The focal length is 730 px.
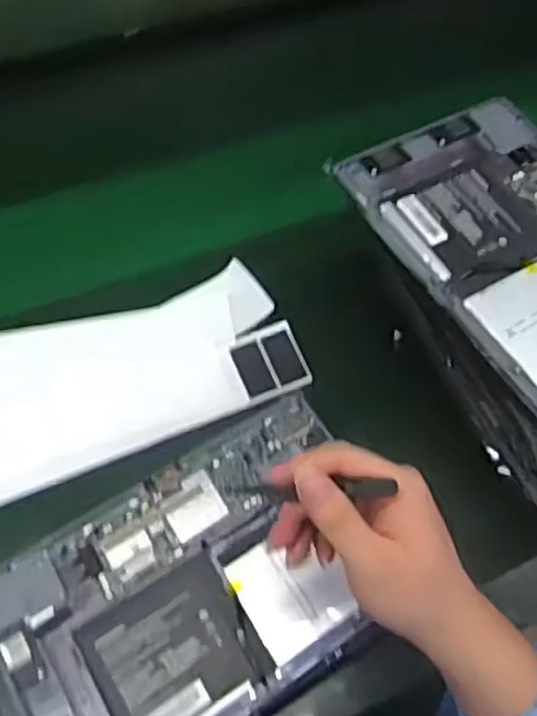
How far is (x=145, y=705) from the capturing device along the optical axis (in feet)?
1.513

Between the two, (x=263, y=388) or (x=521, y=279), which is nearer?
(x=521, y=279)

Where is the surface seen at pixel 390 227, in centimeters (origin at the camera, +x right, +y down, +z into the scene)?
(8.4, -9.0, 49.4)

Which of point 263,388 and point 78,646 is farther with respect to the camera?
point 263,388

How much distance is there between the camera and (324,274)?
0.669m

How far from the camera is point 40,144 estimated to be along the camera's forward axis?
86.9cm

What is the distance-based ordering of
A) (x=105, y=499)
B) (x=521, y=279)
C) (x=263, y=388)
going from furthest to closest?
(x=263, y=388), (x=105, y=499), (x=521, y=279)

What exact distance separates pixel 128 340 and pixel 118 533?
0.589 ft

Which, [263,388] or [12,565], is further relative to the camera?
[263,388]

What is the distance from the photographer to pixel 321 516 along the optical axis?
367 mm

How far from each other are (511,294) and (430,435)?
0.488 ft

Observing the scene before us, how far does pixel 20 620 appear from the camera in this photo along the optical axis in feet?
1.603

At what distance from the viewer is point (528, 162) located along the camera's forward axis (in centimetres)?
52.8

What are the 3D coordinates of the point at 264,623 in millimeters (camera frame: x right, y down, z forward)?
(-2, 206, 581)

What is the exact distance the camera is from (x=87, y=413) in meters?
0.612

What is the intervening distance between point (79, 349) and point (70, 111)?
0.366 meters

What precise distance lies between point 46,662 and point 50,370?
23.7 cm

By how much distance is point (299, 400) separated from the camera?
55.8cm

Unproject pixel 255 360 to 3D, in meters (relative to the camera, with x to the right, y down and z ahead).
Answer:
(-0.009, 0.002, 0.604)

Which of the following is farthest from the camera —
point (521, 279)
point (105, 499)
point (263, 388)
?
point (263, 388)

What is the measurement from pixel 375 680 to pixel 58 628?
0.699 feet

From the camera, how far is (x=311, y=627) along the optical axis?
1.908ft

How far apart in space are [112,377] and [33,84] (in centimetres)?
41.8
